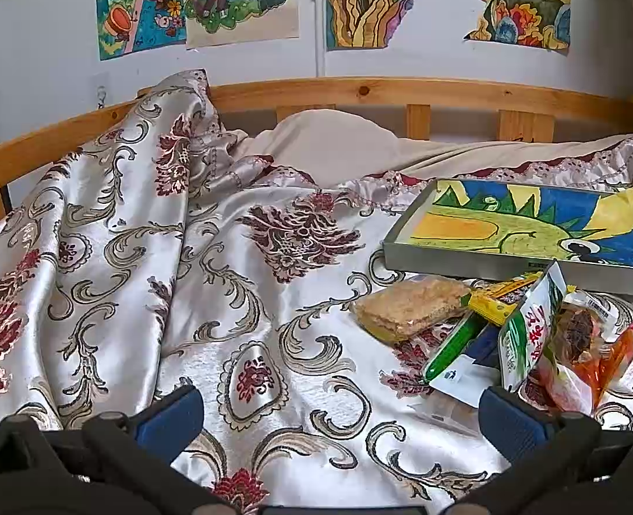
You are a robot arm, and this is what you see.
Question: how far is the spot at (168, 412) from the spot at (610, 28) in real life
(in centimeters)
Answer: 103.3 centimeters

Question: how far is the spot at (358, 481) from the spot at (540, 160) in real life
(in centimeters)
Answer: 65.7 centimeters

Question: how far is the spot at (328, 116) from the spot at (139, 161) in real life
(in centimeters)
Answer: 35.6 centimeters

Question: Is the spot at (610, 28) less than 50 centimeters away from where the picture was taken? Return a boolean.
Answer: false

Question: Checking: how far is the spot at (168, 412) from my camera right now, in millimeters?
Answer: 115 millimeters

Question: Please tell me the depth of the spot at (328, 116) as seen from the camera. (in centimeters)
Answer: 77.2 centimeters

